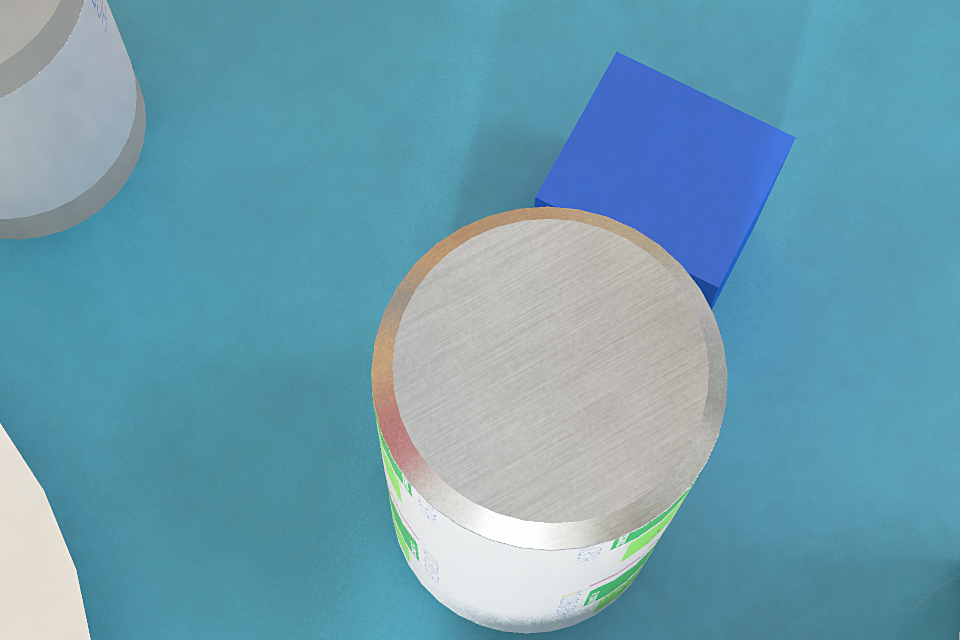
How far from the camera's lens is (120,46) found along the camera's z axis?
433 mm

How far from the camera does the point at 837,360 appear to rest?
0.45 m

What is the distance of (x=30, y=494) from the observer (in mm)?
416

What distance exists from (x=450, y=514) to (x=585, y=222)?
0.199 ft

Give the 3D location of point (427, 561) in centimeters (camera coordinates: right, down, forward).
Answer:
(-1.1, 5.3, 38.3)

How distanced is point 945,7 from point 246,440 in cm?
22.3

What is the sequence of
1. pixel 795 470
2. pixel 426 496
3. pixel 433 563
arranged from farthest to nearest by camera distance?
pixel 795 470, pixel 433 563, pixel 426 496

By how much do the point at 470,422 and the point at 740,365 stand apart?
5.83 inches

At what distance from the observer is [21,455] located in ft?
1.44

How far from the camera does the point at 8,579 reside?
1.359 feet

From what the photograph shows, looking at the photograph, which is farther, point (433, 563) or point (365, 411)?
point (365, 411)

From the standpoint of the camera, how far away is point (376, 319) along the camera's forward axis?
45.1 cm

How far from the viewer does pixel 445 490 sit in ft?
1.03

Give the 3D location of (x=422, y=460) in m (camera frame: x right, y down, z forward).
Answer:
(-0.010, 0.025, 0.315)

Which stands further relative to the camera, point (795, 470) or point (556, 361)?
point (795, 470)

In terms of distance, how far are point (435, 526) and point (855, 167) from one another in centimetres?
18.9

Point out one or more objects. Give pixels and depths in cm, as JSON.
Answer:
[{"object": "can", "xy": [542, 412], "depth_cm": 31.8}]

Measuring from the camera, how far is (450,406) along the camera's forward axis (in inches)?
12.53
